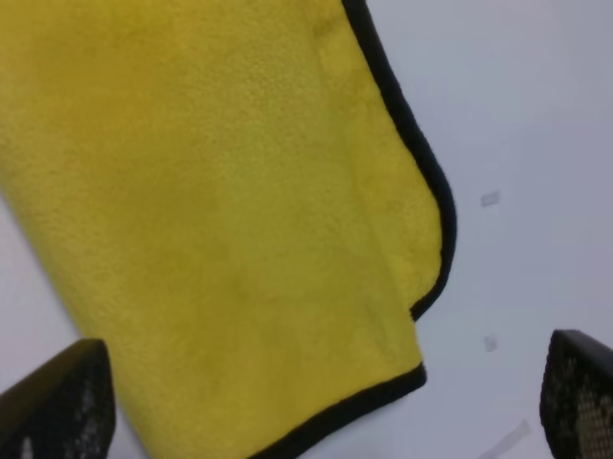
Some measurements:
<question>hmm, the towel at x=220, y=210... left of my hand or right?</question>
<answer>left</answer>
<question>I want to know how far the towel is from the camera. Use cm. Digits only.</question>
<answer>21.8</answer>
